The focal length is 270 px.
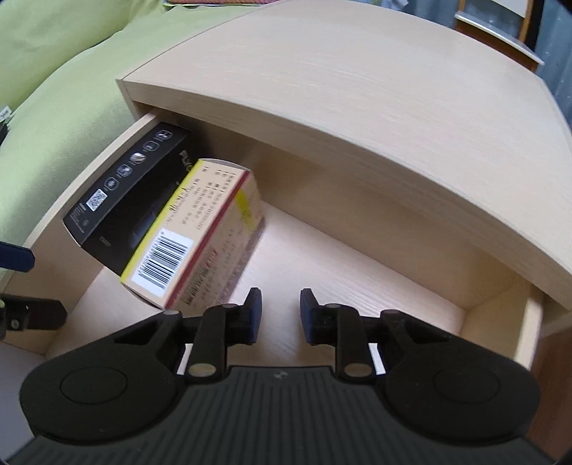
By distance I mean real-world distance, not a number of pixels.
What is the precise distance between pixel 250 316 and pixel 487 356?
0.268 feet

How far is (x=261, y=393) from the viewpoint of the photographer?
51 millimetres

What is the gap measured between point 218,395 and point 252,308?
5.2 cm

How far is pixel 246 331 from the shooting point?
0.295 feet

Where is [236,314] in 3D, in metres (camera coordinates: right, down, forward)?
(-0.018, 0.031, 0.095)

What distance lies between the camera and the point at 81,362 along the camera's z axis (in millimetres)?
49

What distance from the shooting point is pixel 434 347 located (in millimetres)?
60

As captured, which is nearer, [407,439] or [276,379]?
[407,439]

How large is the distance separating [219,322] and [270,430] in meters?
0.046

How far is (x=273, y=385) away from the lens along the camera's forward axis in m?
0.054

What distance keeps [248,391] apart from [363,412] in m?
0.025

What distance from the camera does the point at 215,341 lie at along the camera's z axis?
71 millimetres

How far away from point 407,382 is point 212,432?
44 mm

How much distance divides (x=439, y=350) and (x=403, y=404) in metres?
0.023

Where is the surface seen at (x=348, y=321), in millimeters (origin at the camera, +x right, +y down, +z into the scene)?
(22, 30, 84)

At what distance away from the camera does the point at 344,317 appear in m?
0.087

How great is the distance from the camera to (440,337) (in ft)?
0.219

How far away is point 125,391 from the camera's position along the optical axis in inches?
1.75

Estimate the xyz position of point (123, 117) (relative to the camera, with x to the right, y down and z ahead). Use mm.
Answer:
(-203, -146, 272)
